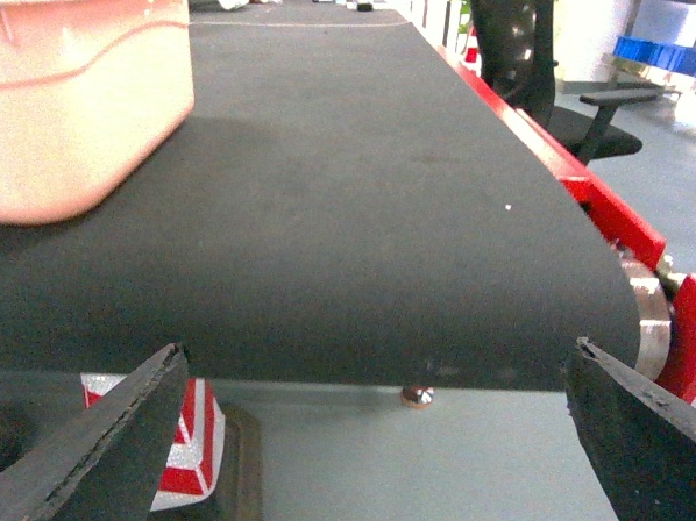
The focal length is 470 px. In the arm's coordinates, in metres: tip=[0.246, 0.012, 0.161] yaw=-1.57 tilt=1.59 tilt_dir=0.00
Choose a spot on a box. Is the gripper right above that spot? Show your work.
Box: at (55, 91)
Where the gripper would land: below the picture
Error right in the picture ~ -0.172 m
Error up in the picture ~ 0.201 m
Picture right, in the arm's axes = (cos(yaw), sin(yaw)) = (cos(-1.57), sin(-1.57)) = (0.001, -1.000)
Picture up, in the arm's axes = (-sin(yaw), cos(yaw)) = (1.000, 0.001)
Move = error right * picture right + error up * picture up = -0.172 * (0.001, -1.000) + 0.201 * (1.000, 0.001) = (0.201, 0.172) m
New position = tip + move = (0.246, 0.012) + (0.201, 0.172) = (0.447, 0.184) m
Length of the move = sqrt(0.201**2 + 0.172**2) = 0.265 m
Lined up (within 0.02 m)? 0.265 >= 0.02, so no
